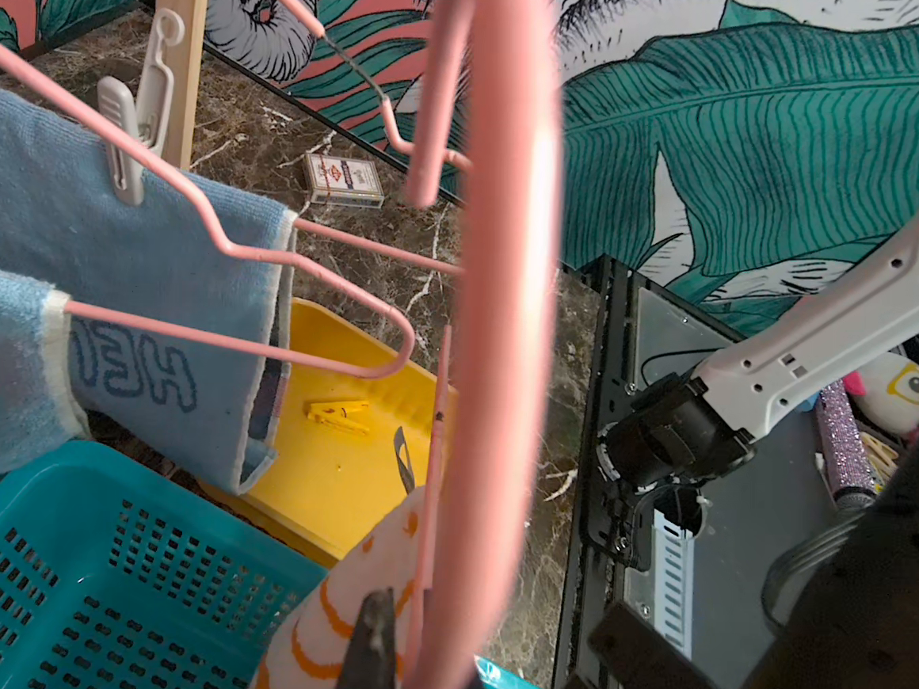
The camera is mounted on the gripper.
Question: How far are the pincers' tips from the loose yellow clothespin at pixel column 337, row 416? Measure in millimeters. No need to be exact. Don't use digits.
Answer: three hundred sixty-four millimetres

